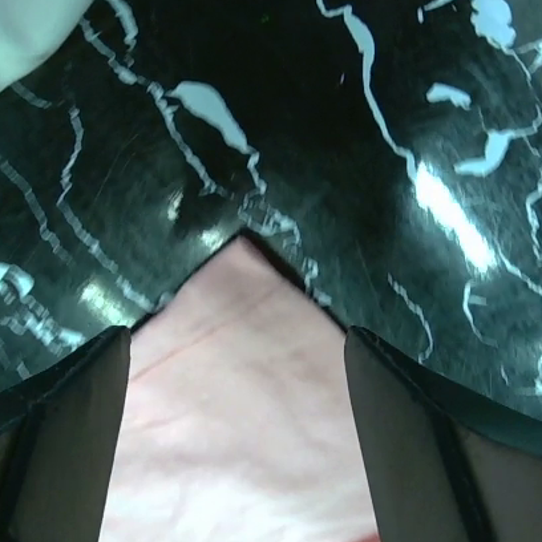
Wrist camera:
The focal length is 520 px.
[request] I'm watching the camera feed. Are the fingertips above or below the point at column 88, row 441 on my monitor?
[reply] above
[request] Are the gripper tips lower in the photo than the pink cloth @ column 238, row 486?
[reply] no
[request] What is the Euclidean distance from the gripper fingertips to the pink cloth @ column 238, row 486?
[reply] 10.9cm
